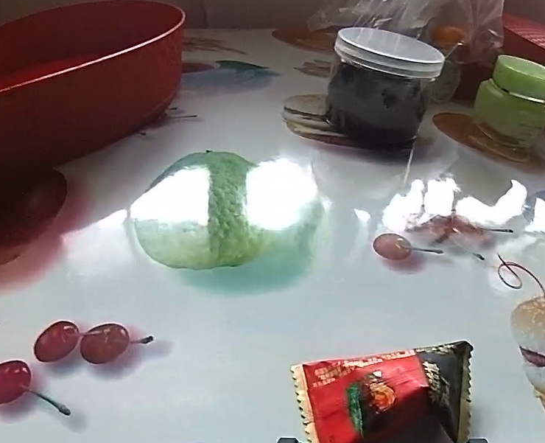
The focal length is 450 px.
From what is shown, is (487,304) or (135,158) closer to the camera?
(487,304)

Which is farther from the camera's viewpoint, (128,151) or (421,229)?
(128,151)

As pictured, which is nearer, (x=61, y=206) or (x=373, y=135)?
(x=61, y=206)

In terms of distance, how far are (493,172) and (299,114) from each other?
0.136m

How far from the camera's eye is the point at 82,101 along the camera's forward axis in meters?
0.232

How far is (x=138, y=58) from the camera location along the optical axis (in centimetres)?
24.7

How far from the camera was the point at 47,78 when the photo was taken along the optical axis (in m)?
0.212

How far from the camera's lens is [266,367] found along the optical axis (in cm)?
15.4

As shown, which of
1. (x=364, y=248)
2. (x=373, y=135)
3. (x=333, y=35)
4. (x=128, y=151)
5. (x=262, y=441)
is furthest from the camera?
(x=333, y=35)

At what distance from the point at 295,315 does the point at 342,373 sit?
3.4 centimetres

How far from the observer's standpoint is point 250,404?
0.142 metres

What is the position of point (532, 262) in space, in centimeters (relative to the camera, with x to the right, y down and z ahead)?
(13.6, 1.6, 21.0)

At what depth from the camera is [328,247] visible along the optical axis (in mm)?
203

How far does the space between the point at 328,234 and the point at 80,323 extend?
0.380 ft

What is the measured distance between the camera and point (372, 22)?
32.8 centimetres

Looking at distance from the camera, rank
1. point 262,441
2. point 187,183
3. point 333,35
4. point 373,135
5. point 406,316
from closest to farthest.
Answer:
point 262,441 → point 406,316 → point 187,183 → point 373,135 → point 333,35

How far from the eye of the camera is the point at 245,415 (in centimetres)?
13.8

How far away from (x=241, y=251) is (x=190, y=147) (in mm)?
94

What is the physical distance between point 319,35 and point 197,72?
170 millimetres

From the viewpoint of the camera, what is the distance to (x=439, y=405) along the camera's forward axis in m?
0.128

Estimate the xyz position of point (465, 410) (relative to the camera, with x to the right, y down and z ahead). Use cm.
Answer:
(6.6, 6.4, 13.5)

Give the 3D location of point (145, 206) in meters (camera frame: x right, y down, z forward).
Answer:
(-0.063, -0.010, 0.219)
